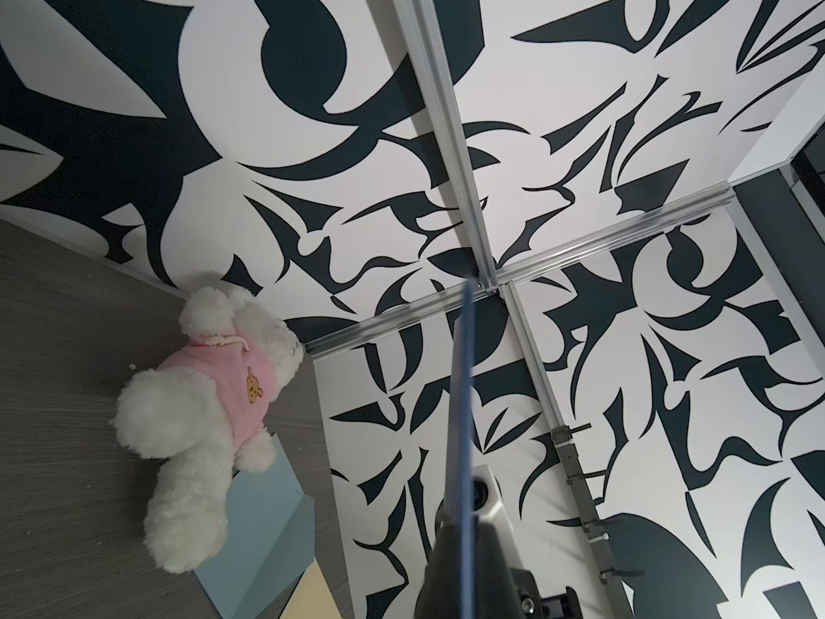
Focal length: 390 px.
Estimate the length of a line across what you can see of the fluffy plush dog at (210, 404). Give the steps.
True size ≈ 24.8 cm
Edge pixels: (148, 508), (267, 311)
Size in pixels = √((267 - 148)² + (508 - 311)²) = 230 px
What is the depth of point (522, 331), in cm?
79.3
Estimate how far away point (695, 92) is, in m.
0.530
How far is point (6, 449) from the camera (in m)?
0.294
